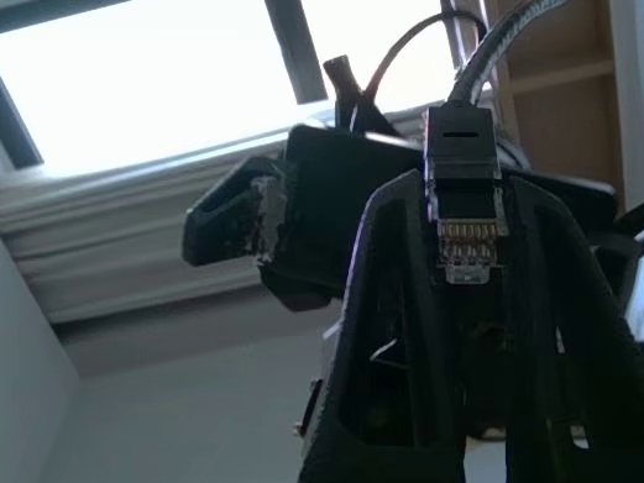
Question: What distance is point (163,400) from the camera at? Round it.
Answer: Roughly 3.4 m.

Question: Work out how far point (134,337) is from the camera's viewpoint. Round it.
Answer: The camera is 3.6 m from point (134,337).

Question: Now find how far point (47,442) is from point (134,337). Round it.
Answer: It's about 0.5 m.

